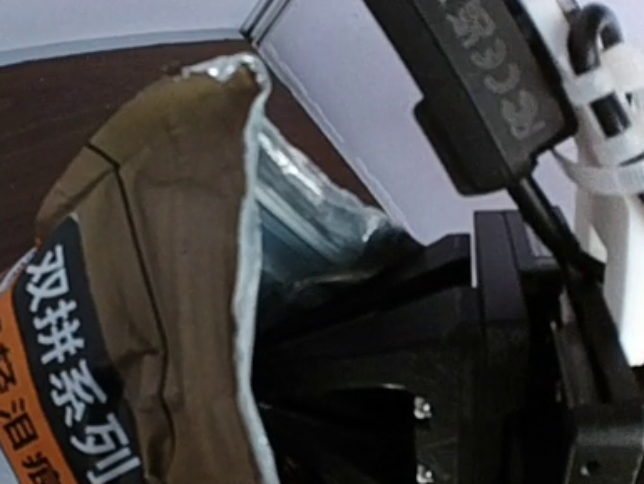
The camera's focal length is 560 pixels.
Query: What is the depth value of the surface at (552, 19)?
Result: The depth is 83 millimetres.
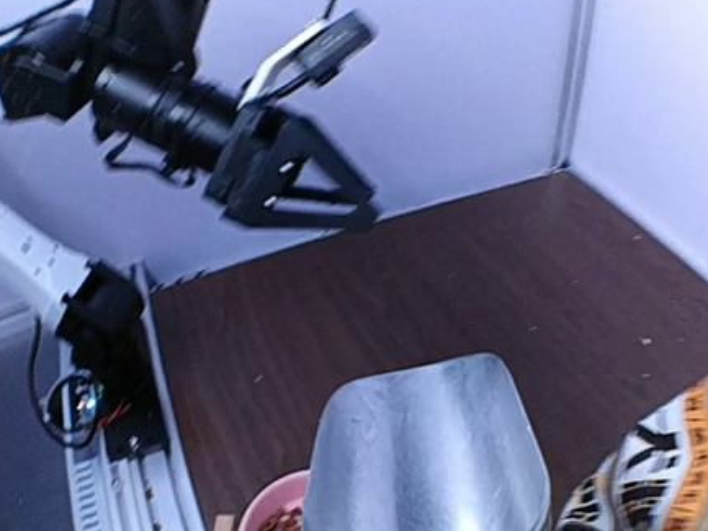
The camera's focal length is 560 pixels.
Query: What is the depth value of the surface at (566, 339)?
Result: The depth is 604 millimetres.
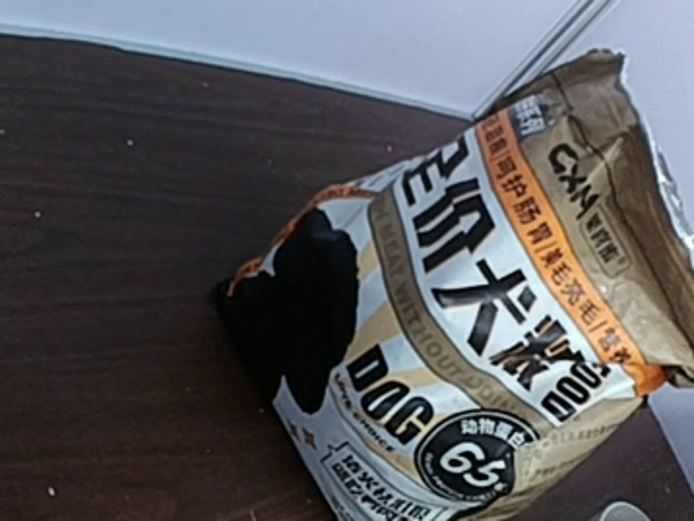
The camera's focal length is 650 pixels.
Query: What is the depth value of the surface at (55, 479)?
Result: The depth is 326 millimetres.
